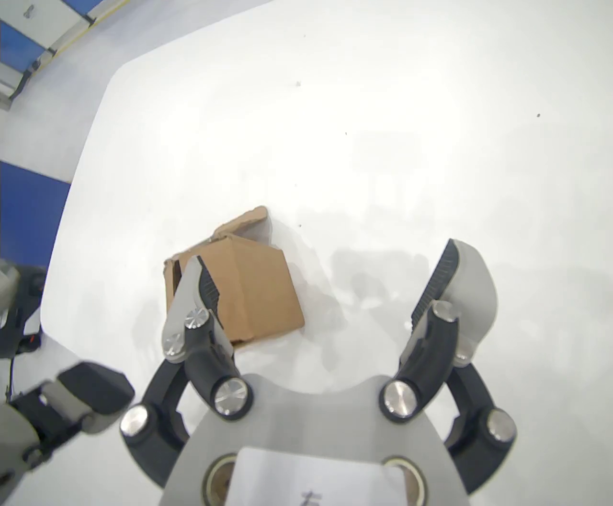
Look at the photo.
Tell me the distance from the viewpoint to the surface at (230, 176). 0.294 meters.
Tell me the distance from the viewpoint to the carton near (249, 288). 0.162 meters.
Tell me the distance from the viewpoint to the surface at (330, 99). 0.263 meters.
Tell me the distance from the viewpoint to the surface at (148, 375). 0.281 meters.
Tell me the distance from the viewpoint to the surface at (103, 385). 0.162 meters.
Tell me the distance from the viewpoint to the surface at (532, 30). 0.200 meters.
